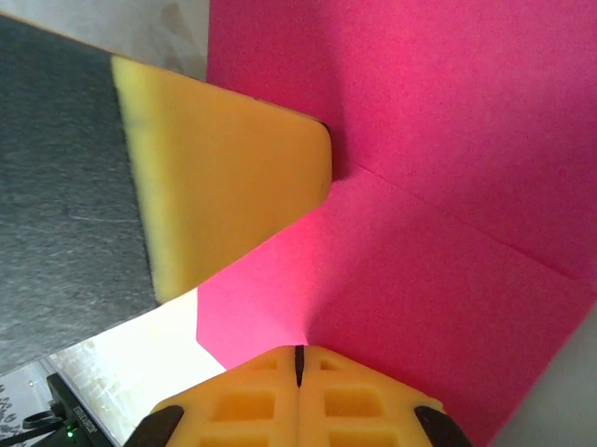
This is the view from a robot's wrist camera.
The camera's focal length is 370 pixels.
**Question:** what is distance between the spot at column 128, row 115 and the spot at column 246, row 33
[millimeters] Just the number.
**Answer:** 49

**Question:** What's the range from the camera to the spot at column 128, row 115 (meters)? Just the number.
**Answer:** 0.05

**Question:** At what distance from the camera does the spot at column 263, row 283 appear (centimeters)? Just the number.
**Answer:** 11

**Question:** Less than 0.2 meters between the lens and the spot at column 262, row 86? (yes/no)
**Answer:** Yes.

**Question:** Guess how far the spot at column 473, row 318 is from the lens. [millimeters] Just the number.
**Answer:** 67

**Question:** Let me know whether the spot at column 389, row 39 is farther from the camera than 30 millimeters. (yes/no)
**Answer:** Yes.

